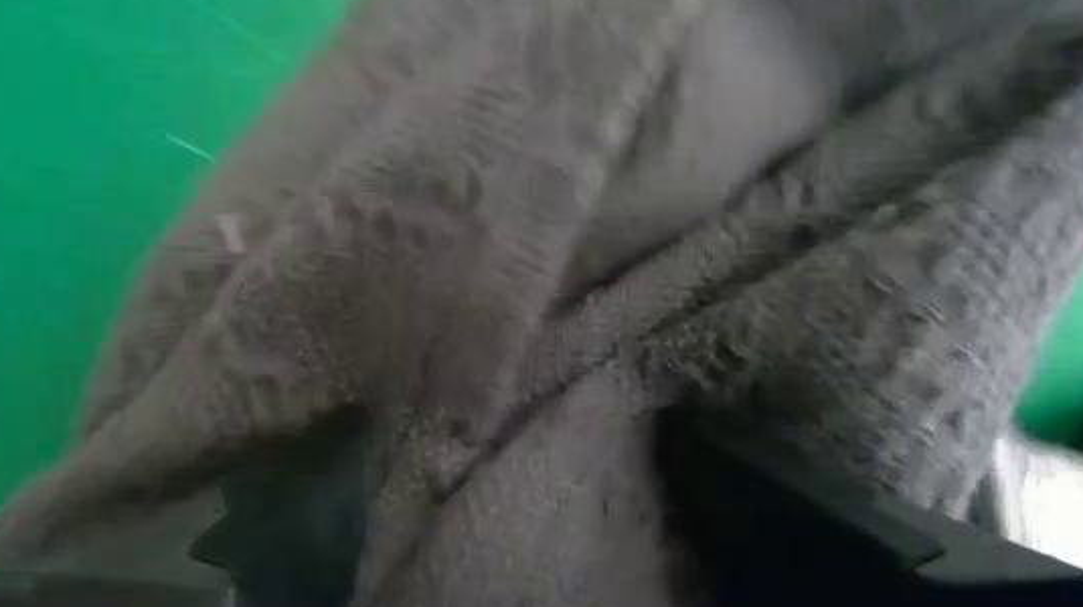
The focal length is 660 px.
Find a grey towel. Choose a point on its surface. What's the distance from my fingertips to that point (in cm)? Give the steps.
Where the fingertips would meet: pixel (528, 433), depth: about 10.9 cm
Grey towel: pixel (634, 179), depth: about 10.2 cm
Forward = object depth - fingertip depth = 10.2 - 10.9 = -0.7 cm
Right of the fingertips: about 1.6 cm
Down from the fingertips: about -4.1 cm
Distance = sqrt(forward^2 + right^2 + down^2) = sqrt((-0.7)^2 + 1.6^2 + (-4.1)^2) = 4.5 cm
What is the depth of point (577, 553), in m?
0.10
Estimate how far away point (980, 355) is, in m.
0.09
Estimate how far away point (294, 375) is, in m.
0.10
